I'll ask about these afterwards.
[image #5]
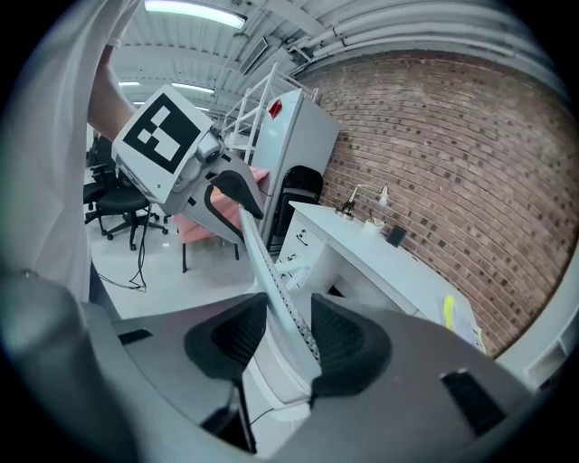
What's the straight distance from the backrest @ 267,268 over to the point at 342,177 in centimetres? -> 128.7
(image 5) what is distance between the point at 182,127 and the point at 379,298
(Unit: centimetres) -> 118.0
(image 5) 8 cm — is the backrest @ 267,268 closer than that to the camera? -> No
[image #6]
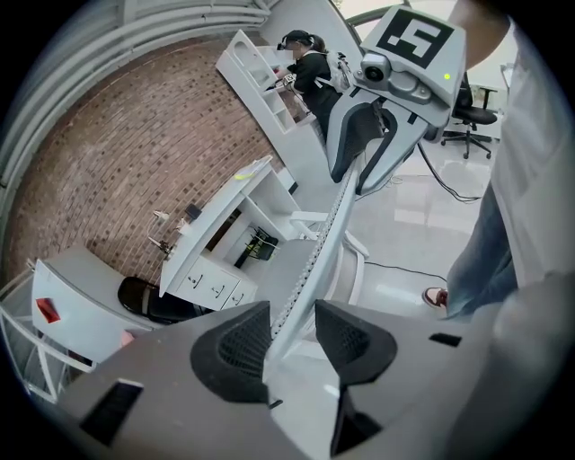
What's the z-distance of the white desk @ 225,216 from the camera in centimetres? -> 82.7
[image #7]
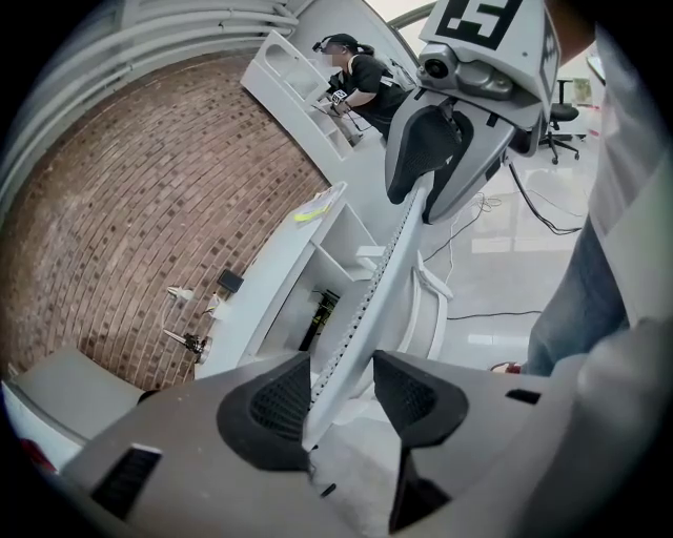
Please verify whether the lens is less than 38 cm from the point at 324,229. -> No
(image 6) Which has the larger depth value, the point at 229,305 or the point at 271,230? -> point at 271,230
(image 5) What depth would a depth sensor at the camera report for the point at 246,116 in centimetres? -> 142.9
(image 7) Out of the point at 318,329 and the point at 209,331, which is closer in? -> point at 209,331
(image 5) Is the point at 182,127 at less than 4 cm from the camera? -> No
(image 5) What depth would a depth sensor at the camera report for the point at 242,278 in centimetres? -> 110.2
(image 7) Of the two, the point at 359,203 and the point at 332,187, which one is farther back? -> point at 359,203
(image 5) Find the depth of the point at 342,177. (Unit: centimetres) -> 118.8
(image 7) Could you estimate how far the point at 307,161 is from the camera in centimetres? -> 127.4
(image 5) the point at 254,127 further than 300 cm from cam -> No
